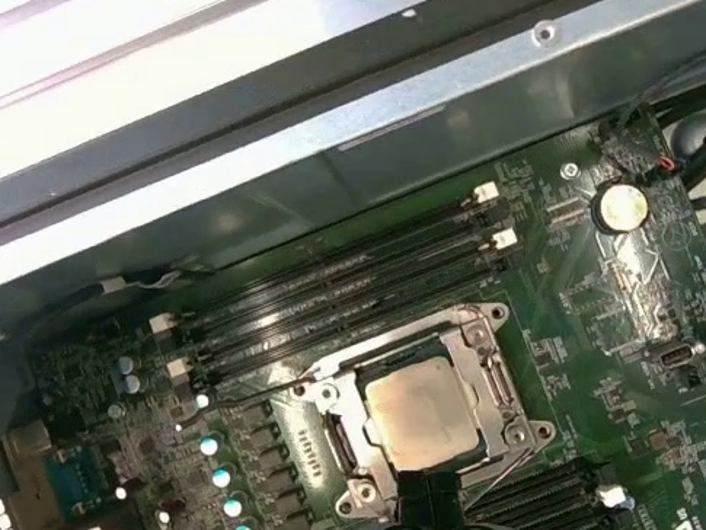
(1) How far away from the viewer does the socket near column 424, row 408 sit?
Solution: 244 millimeters.
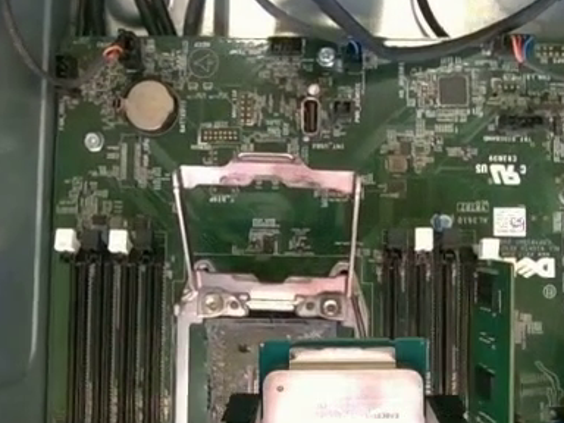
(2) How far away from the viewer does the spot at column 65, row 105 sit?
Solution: 242 millimeters.
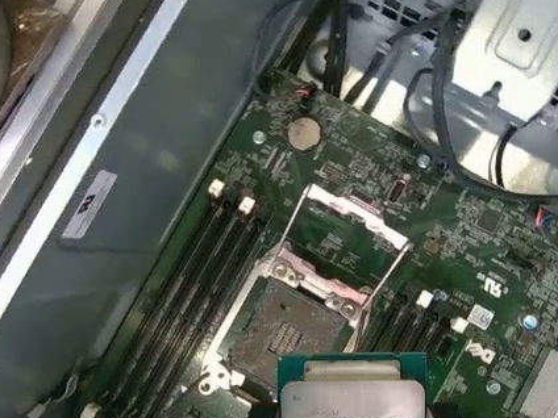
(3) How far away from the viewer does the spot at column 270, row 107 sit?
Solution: 324 millimeters.
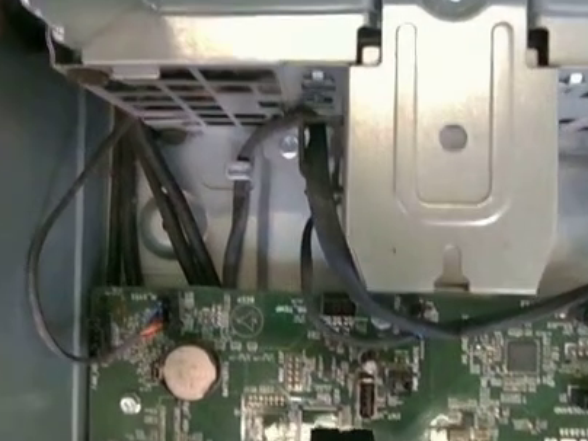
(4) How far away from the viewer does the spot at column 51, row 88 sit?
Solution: 194 millimeters.
